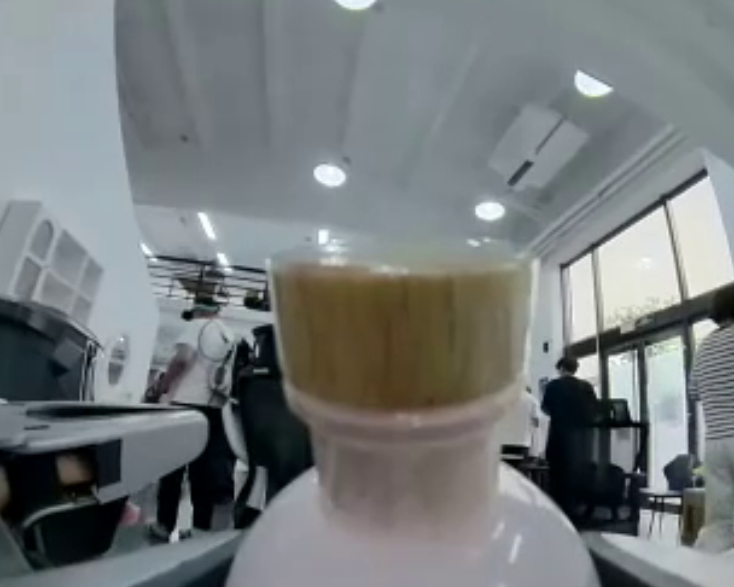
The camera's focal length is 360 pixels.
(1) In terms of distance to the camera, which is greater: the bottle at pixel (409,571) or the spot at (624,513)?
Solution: the spot at (624,513)
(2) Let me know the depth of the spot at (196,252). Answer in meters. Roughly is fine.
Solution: ~7.12 meters
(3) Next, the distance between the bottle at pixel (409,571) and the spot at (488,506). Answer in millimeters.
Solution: ~22 millimeters
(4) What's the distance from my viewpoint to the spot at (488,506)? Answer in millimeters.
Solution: ~66 millimeters
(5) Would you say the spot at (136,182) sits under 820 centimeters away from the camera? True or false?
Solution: true
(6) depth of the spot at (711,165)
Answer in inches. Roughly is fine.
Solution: ~126 inches
